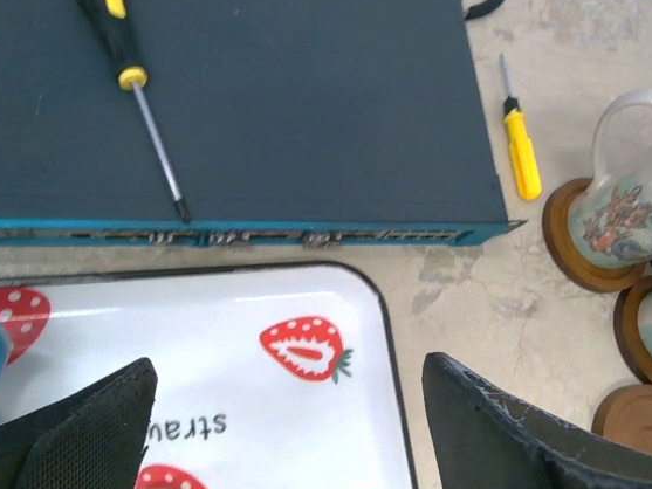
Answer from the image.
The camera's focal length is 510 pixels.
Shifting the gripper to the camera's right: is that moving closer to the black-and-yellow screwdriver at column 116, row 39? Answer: no
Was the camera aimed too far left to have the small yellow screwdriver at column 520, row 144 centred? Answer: yes
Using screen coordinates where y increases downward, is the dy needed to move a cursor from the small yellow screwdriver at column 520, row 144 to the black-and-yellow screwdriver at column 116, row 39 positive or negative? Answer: negative
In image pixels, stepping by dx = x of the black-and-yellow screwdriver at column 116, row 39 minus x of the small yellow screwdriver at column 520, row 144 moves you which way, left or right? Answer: left
